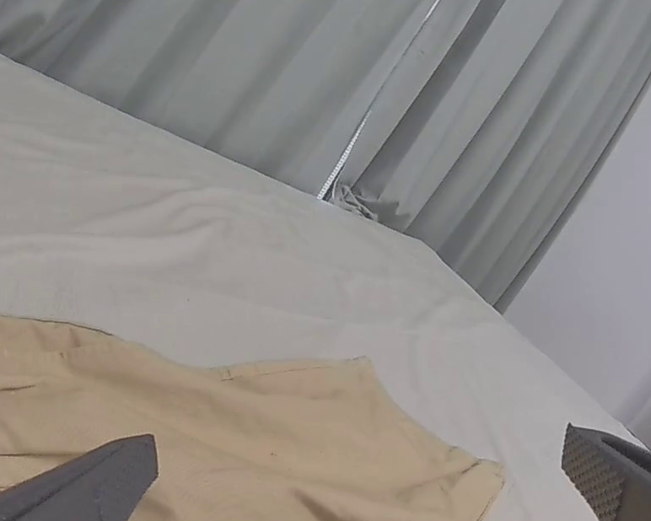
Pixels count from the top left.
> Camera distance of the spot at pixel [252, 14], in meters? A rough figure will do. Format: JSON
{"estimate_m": 0.98}
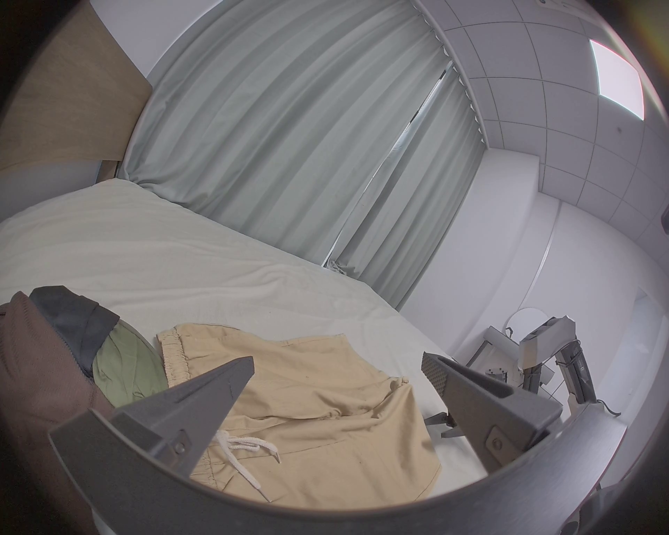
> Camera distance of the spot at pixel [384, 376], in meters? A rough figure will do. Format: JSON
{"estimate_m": 0.45}
